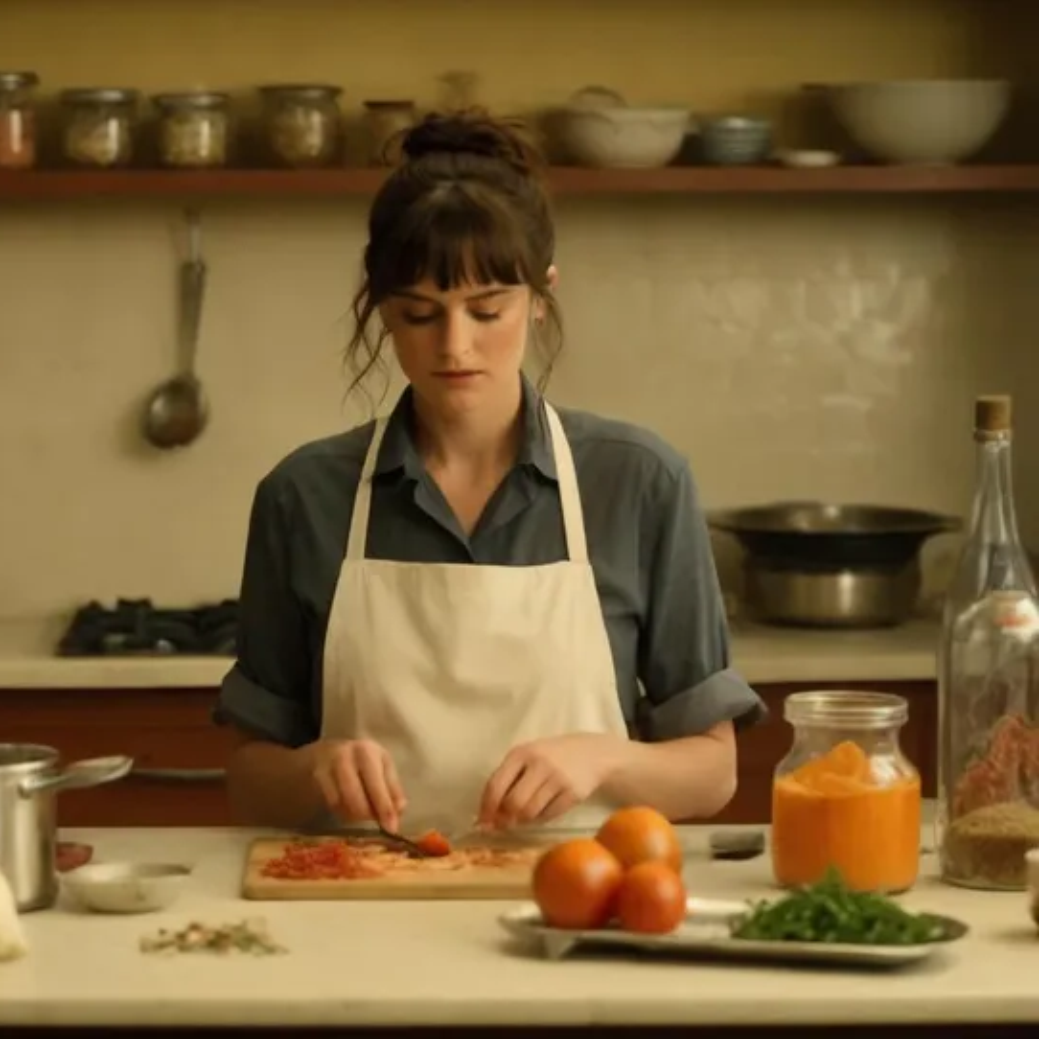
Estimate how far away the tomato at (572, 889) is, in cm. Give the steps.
Edge pixels: (531, 878), (622, 878)
Physical size ≈ 8.3 cm
Apparent size = 622 - 531 = 91 px
Focal length ≈ 2440 px
Distance from the camera = focal length × physical size / apparent size = 2440 × 8.3 / 91 = 222.5 cm
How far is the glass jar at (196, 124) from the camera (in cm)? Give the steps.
Edge pixels: (156, 129), (230, 129)
Physical size ≈ 13.5 cm
Apparent size = 230 - 156 = 74 px
Distance from the camera = focal length × physical size / apparent size = 2440 × 13.5 / 74 = 445.1 cm
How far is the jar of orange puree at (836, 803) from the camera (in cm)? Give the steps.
Edge pixels: (853, 691), (853, 887)
Physical size ≈ 19.4 cm
Apparent size = 887 - 691 = 196 px
Distance from the camera = focal length × physical size / apparent size = 2440 × 19.4 / 196 = 241.5 cm
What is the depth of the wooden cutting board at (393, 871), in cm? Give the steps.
Edge pixels: (243, 867), (534, 867)
Physical size ≈ 29.0 cm
Apparent size = 534 - 243 = 291 px
Distance from the camera = focal length × physical size / apparent size = 2440 × 29.0 / 291 = 243.2 cm
